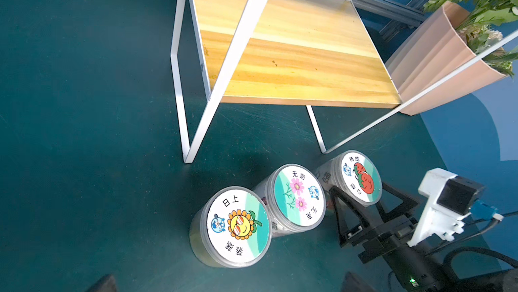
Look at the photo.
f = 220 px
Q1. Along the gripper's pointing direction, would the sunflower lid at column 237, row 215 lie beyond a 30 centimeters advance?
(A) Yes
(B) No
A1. B

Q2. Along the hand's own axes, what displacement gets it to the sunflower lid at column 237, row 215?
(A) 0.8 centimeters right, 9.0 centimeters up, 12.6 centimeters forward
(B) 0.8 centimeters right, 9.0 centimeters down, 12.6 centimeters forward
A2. B

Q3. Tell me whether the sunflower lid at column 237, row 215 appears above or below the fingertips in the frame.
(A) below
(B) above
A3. B

